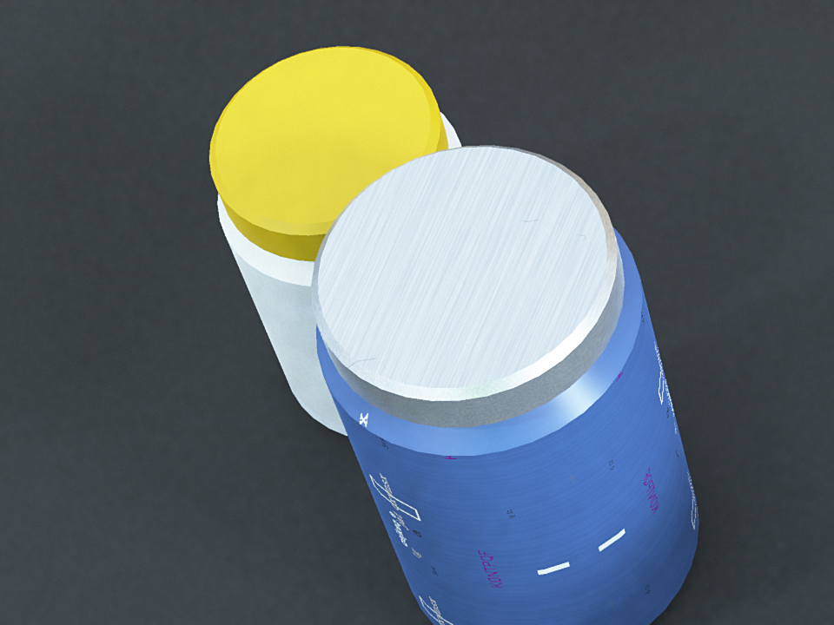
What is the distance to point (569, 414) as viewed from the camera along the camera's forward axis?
711mm

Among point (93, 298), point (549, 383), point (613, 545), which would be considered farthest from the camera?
point (93, 298)

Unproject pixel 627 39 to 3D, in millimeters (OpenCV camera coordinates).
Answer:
(60, -77, 906)

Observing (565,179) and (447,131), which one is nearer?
(565,179)

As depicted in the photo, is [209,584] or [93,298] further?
[93,298]

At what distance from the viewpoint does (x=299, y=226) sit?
76.8 centimetres

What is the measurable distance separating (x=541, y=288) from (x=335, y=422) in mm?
143

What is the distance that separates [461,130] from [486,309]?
0.649 ft

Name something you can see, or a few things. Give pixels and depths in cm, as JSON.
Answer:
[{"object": "jar", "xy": [506, 392], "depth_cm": 69.8}]

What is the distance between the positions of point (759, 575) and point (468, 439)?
0.400 feet

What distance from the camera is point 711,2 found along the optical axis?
90.7 centimetres

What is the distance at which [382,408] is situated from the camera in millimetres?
713

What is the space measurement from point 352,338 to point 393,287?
16mm

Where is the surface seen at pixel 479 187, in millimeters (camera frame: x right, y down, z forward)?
(14, -28, 727)

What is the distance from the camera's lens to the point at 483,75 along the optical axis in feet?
2.981

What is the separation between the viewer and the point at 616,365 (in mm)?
715

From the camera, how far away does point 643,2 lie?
2.993 feet

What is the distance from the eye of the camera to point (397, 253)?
0.721 m
